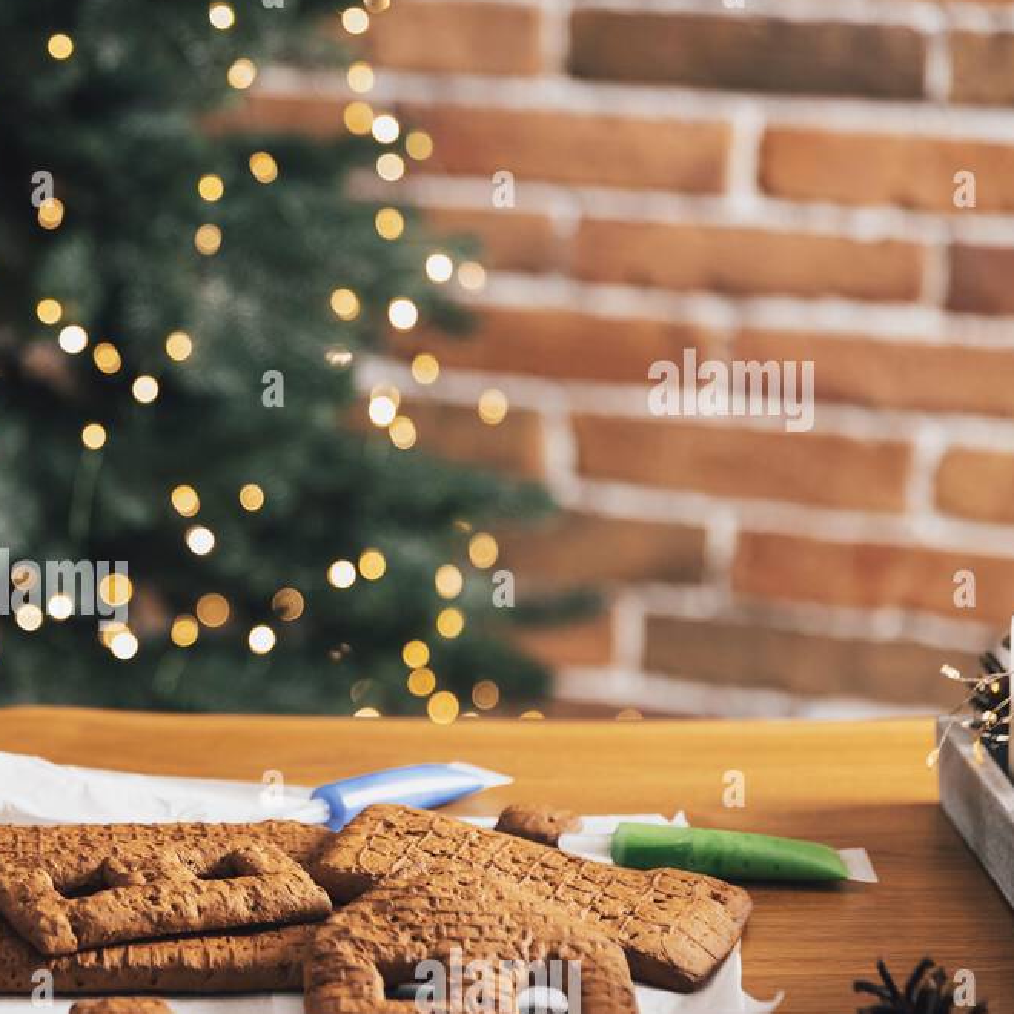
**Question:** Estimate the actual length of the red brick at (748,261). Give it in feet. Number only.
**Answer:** 0.8

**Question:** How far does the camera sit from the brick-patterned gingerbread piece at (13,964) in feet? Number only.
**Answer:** 3.4

